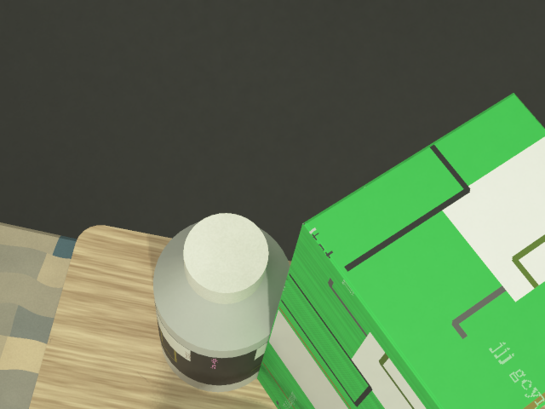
Q1. The surface at <468, 299> to the bottle seen at <218, 301>, how far, in millimeters? Number only.
A1. 113

Q2. Less than 500 millimetres between the lens and the bottle seen at <218, 301>? Reply YES or NO.
A2. YES

Q3. Depth of the surface at <329, 94> from the viewer, in millimeters? Number only.
A3. 1248

Q4. Give an estimate of the distance between the surface at <100, 169> and the surface at <329, 94>. Report lengths in millimeters. Number only.
A4. 332

